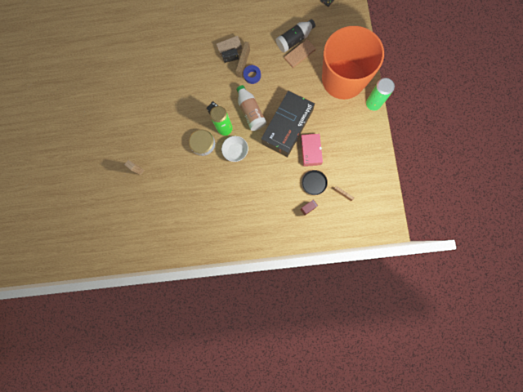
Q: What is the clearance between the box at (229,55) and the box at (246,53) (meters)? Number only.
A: 0.014
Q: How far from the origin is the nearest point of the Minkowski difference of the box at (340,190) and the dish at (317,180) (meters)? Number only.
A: 0.022
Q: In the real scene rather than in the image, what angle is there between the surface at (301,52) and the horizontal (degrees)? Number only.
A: 1
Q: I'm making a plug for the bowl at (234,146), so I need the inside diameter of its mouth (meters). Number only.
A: 0.085
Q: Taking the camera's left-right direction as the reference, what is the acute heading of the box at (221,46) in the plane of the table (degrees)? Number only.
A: 21
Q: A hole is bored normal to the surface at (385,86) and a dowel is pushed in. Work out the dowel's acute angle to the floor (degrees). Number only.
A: 89
